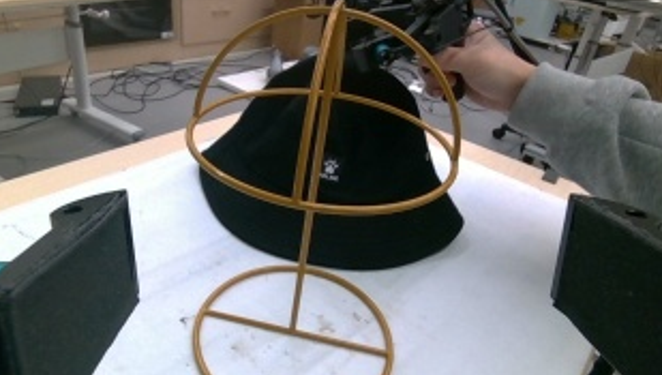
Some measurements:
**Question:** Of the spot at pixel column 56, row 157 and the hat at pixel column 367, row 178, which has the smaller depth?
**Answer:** The hat at pixel column 367, row 178.

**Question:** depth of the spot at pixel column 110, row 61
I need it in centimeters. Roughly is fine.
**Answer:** 279 centimeters.

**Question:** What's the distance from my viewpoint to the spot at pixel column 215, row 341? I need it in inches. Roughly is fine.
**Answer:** 14 inches.

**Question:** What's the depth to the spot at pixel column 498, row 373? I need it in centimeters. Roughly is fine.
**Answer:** 37 centimeters.

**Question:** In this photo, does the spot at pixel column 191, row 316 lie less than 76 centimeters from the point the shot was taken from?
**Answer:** Yes.

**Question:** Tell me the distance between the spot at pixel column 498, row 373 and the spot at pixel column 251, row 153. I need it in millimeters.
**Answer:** 324 millimeters.

